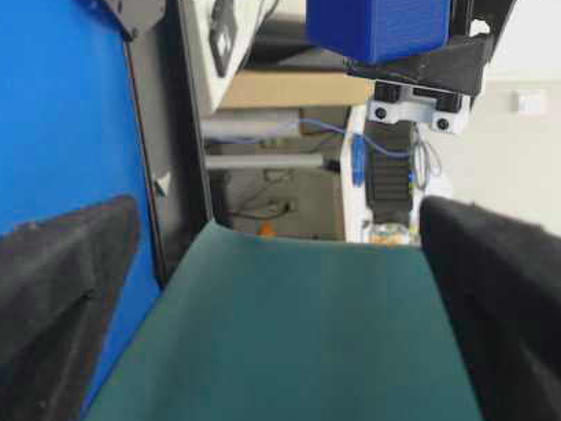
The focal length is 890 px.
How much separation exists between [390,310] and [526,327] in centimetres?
75.5

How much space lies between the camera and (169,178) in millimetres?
915

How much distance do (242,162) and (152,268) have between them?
5.114 ft

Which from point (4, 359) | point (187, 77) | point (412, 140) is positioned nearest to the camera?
point (4, 359)

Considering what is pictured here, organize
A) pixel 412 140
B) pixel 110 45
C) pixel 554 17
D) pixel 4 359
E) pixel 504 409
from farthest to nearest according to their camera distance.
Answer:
pixel 554 17 → pixel 412 140 → pixel 110 45 → pixel 504 409 → pixel 4 359

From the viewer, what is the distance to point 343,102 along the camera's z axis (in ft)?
8.068

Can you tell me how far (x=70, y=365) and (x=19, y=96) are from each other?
0.527 metres

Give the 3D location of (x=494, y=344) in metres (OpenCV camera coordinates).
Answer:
(0.033, 0.021, 0.137)

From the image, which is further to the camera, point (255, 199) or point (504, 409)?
point (255, 199)

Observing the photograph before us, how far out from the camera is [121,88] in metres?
0.789

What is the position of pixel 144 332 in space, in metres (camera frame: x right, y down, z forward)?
(-0.126, 0.114, 0.837)

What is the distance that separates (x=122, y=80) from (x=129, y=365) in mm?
253

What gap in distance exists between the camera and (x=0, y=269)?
0.361 ft

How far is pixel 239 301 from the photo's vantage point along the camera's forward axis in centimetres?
88.9

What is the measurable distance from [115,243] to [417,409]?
614 mm

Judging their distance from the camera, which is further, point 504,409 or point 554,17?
point 554,17

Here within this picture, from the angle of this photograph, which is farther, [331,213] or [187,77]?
[331,213]

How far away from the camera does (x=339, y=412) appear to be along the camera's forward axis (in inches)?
28.51

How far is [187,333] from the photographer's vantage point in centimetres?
83.6

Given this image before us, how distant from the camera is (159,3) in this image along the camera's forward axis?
0.827m

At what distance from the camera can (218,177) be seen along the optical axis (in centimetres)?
297.0

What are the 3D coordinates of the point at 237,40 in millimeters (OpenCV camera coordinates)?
(-63, -253, 1317)

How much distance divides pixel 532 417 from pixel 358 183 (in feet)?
7.419
